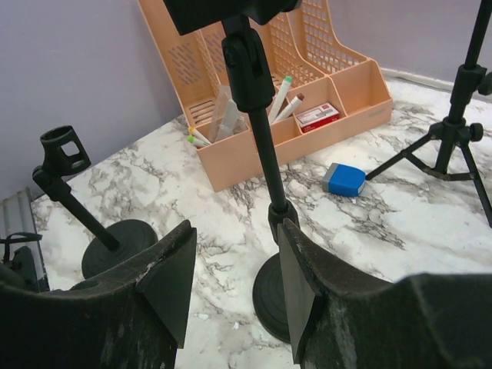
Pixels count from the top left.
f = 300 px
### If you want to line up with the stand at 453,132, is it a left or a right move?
right

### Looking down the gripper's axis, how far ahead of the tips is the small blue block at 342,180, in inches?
7.6

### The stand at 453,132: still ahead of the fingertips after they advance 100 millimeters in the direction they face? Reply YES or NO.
YES

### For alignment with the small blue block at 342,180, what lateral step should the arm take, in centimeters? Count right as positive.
13.7

